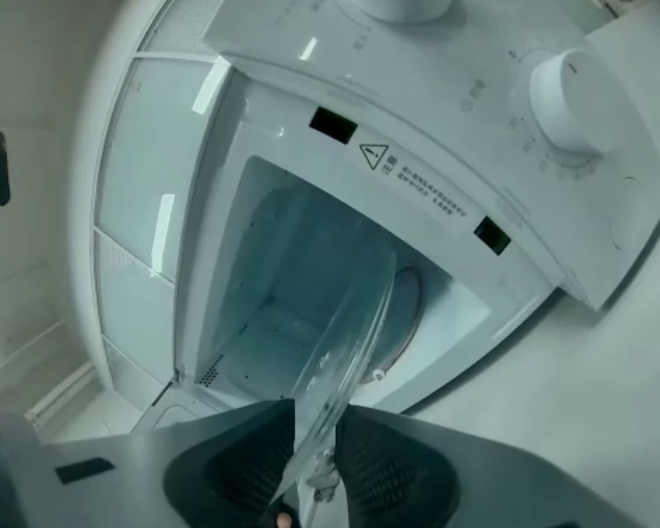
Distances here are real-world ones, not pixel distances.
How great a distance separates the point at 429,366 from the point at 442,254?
0.094 m

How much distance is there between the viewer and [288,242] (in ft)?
1.222

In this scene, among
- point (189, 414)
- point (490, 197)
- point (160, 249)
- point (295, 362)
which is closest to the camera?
point (490, 197)

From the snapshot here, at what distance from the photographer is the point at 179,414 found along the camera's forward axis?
0.596ft

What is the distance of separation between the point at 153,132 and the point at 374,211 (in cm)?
125.1

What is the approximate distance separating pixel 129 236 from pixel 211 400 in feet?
4.155

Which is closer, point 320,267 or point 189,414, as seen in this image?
point 189,414

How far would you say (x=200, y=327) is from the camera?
0.540 feet

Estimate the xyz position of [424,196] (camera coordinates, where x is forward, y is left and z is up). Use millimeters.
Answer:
(104, -48, 35)

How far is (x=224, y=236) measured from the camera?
0.131 metres

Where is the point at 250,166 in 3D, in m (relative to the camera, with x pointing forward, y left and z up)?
(0.116, 0.045, 0.058)

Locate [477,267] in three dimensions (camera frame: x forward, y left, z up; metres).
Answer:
(0.111, -0.085, 0.000)

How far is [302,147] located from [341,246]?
0.909 ft

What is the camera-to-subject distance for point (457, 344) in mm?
134

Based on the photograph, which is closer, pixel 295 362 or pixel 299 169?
pixel 299 169

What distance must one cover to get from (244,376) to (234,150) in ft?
0.968

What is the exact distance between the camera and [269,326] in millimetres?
385

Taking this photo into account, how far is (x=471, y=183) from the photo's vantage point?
9.3 cm

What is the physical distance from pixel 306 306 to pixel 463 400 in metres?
0.338

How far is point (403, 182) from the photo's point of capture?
0.103 metres

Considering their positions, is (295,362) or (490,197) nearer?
(490,197)

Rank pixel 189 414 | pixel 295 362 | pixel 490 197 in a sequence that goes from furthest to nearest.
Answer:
pixel 295 362, pixel 189 414, pixel 490 197

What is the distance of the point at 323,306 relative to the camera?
0.432m
